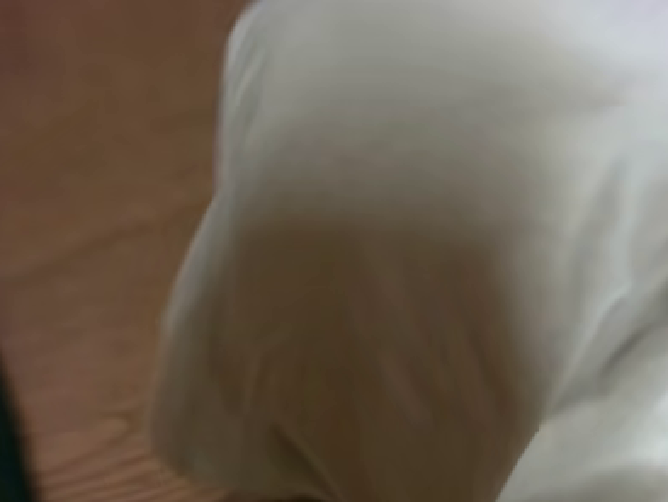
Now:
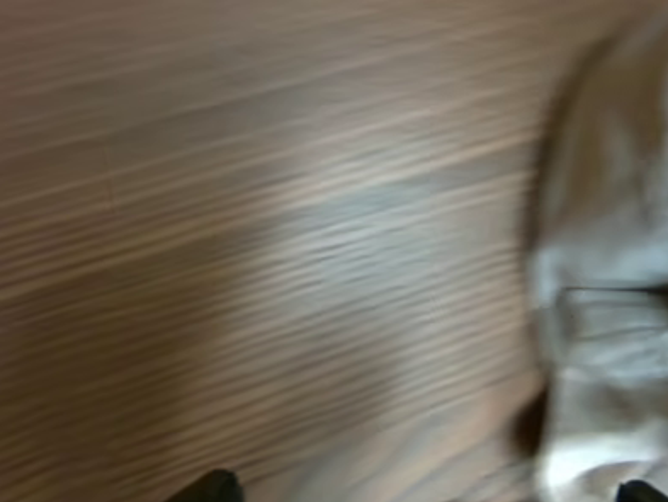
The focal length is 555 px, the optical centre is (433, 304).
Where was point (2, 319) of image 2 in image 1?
[160, 223]
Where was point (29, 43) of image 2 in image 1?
[170, 30]
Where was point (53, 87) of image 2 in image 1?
[185, 60]
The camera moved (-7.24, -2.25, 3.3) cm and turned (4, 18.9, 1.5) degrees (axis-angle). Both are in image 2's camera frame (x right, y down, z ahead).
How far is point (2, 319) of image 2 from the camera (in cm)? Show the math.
Match in image 1: (160, 223)
Lens distortion: small
With the camera's turn undone = (160, 223) rotated by (-4, -18.9, -1.5) degrees = (-122, 258)
Parallax in x = -122 − 2 = -124 px
Pixels from centre = -122 − 433 = -555 px
Depth = (focal length × move right − pixels from centre × move ahead) ÷ parallax = (555 × (-7.24) − (-555) × 3.3) ÷ (-124) = (-4018.2 − (-1831.5)) ÷ (-124) = -2186.7 ÷ (-124) = 17.6 cm
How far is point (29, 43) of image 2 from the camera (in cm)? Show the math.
Match in image 1: (170, 30)
Lens distortion: small
With the camera's turn undone = (170, 30) rotated by (-4, -18.9, -1.5) degrees = (-100, 25)
Parallax in x = -100 − 29 = -129 px
Pixels from centre = -100 − 433 = -533 px
Depth = (focal length × move right − pixels from centre × move ahead) ÷ parallax = (555 × (-7.24) − (-533) × 3.3) ÷ (-129) = (-4018.2 − (-1758.9)) ÷ (-129) = -2259.3 ÷ (-129) = 17.5 cm
